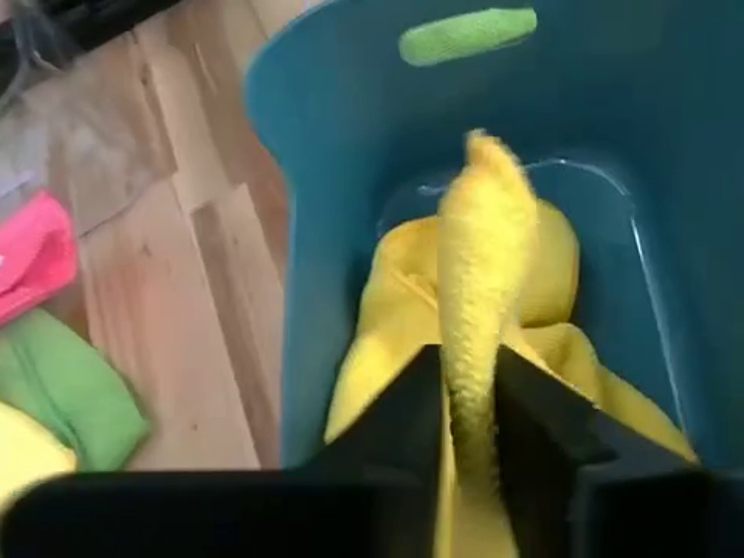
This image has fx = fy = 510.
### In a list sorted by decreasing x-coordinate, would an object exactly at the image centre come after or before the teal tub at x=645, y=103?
after

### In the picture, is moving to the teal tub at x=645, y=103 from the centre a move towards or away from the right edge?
towards

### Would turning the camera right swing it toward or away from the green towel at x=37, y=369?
away from

